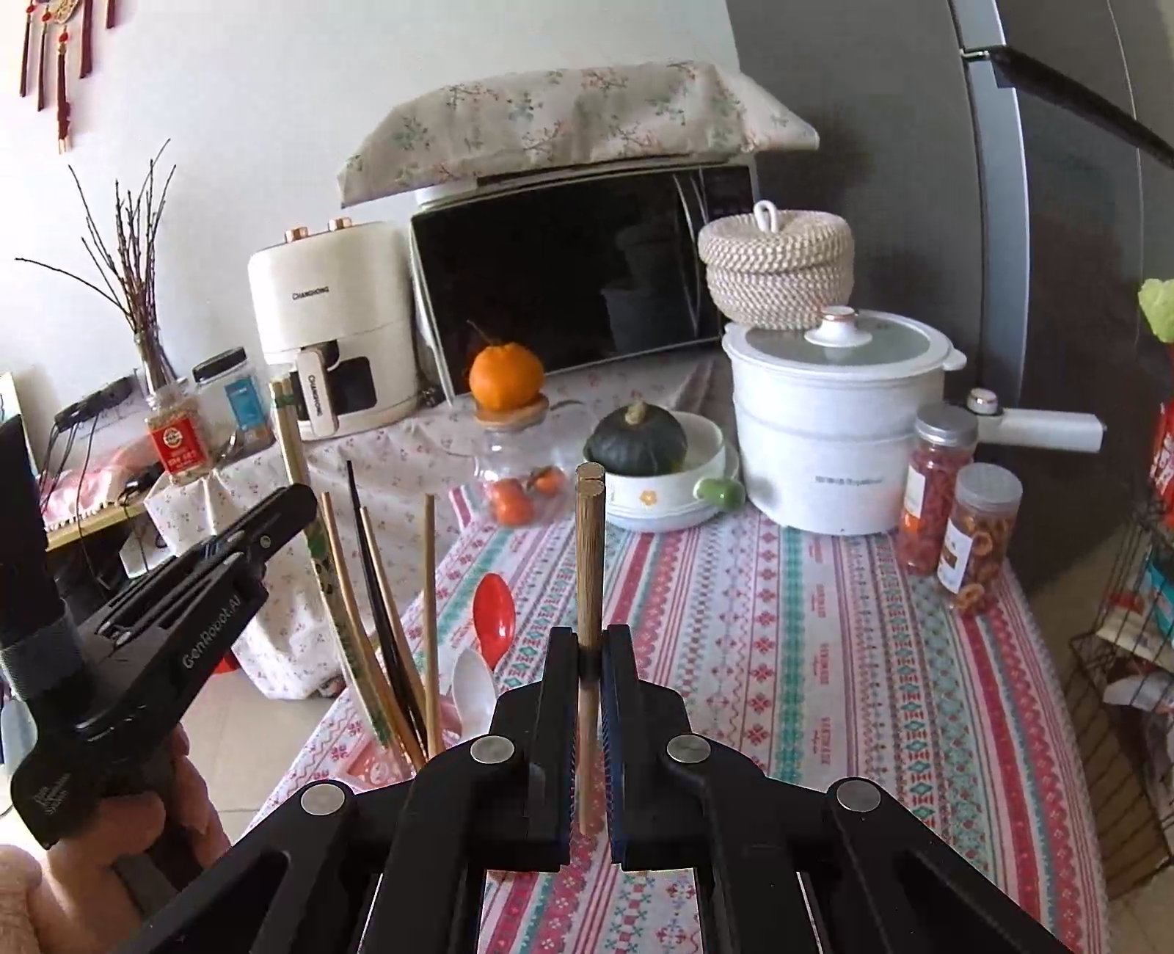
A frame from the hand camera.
Input: How wide does the dark squash measure in cm?
Output: 9.8 centimeters
Input: depth of the red spoon
(Unit: cm)
Output: 28.0 centimeters
Input: Is the dark squash or is the white pot near (829, 398) the farther one from the camera?
Output: the dark squash
